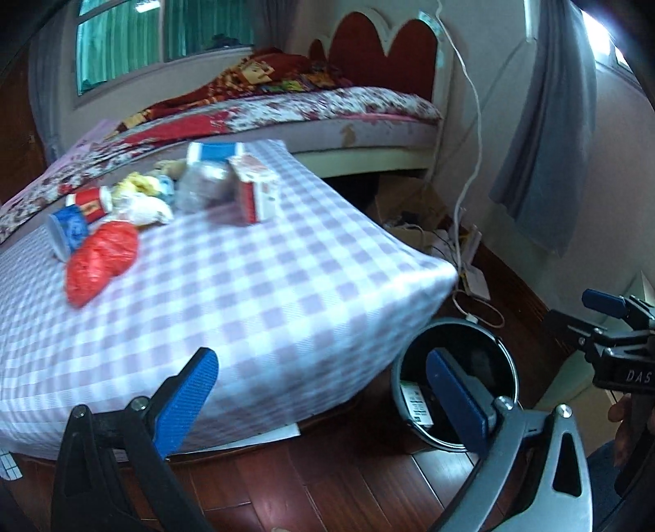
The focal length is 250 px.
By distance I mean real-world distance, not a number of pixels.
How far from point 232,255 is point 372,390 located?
18.67 inches

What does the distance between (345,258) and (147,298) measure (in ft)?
0.583

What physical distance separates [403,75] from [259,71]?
30.34 inches

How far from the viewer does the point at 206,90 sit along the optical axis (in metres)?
1.113

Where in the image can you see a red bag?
(100,262)

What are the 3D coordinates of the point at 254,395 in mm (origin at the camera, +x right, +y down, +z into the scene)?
(-52, 91, 177)

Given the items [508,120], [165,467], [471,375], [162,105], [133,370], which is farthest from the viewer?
[162,105]

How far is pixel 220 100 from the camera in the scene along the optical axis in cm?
102.4

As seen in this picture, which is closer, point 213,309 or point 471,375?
point 213,309

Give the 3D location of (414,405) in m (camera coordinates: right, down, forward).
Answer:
(0.195, 0.263, 0.450)

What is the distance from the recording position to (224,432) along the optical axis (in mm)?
230

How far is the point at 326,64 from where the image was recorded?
3.632 feet

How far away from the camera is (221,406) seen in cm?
16.7

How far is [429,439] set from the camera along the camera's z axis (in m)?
0.258

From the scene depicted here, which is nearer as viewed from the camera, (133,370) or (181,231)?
(133,370)

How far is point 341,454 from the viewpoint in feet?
1.442

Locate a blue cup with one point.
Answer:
[68, 231]

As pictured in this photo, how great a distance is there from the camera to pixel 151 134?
46.6cm

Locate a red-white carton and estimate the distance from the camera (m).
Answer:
(256, 188), 0.223 m

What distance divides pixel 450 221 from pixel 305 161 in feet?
2.224

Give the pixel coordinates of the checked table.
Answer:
(254,295)
